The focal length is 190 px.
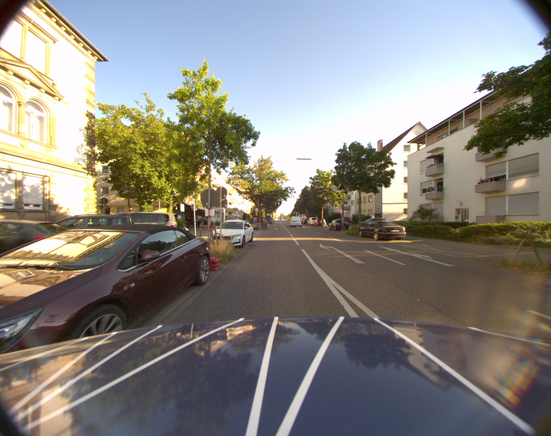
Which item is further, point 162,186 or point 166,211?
point 166,211

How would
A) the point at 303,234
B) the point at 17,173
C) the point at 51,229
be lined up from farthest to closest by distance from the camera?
the point at 303,234
the point at 17,173
the point at 51,229

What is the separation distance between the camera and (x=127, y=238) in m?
3.08

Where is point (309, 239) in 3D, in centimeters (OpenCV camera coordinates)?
(248, 144, 1473)

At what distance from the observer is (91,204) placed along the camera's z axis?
43.6 ft

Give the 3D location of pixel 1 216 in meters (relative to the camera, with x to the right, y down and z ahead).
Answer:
(-12.87, -0.17, 9.06)

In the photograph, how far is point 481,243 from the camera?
11052mm

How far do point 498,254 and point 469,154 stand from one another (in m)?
5.26

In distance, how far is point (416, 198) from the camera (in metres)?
26.1

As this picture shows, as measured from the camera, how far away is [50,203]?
430 inches

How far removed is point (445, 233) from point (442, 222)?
6.92 metres

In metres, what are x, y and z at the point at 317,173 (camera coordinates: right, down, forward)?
(7.37, -8.31, 34.81)

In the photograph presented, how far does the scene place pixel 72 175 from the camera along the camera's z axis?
1208cm

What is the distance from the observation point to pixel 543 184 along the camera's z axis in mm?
13550

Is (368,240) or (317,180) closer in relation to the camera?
(368,240)

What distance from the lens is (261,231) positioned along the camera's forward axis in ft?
81.7

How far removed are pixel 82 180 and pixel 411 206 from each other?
34847mm

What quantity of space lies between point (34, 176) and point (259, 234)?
49.4 feet

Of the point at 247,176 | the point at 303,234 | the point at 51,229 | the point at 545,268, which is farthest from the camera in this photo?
the point at 247,176

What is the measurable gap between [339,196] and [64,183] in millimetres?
34206

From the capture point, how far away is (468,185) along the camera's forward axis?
18991 mm

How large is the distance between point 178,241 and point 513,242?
16870 mm

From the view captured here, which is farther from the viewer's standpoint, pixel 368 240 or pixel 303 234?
pixel 303 234
